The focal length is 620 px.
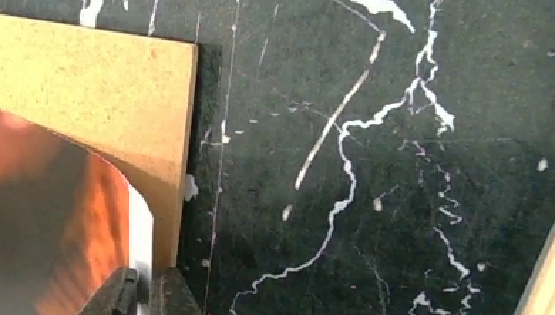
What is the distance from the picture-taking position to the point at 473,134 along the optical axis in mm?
120

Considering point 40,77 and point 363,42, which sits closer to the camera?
point 363,42

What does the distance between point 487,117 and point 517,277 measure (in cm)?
3.0

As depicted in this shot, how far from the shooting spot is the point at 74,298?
0.170 metres

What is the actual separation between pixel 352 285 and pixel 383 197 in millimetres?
21

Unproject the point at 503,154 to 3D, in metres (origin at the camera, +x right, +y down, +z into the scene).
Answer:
(0.040, 0.000, 0.119)

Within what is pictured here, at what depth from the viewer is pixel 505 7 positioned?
4.54 inches

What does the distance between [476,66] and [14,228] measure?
0.132m

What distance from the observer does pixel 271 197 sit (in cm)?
14.0

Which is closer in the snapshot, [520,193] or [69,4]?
[520,193]

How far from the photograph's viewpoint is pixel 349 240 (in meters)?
0.134

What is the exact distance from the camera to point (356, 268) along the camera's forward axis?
0.134 m

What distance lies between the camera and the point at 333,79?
13.0cm

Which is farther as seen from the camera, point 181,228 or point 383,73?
point 181,228

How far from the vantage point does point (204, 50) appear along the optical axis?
0.463ft

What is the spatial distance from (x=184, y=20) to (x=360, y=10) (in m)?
0.041

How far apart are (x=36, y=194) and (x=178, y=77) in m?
0.061

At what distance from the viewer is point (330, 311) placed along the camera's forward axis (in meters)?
0.138

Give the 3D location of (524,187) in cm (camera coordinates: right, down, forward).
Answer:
(4.3, 0.6, 11.8)

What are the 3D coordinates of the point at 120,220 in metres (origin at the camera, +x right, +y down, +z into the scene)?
(-0.041, 0.016, 0.157)

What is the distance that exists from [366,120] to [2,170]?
0.109m
